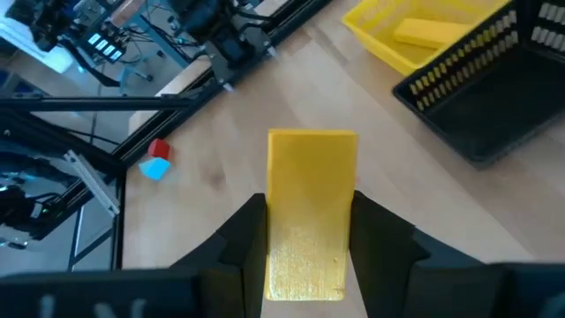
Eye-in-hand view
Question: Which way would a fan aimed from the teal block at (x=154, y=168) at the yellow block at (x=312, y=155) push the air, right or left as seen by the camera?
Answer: right

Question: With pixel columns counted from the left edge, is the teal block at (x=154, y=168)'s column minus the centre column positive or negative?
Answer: negative

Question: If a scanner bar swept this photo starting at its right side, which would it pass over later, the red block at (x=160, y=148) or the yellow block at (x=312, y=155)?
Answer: the red block

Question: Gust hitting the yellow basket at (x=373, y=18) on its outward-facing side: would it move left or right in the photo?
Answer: left

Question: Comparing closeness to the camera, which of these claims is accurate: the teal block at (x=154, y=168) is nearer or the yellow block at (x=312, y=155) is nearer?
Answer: the yellow block is nearer

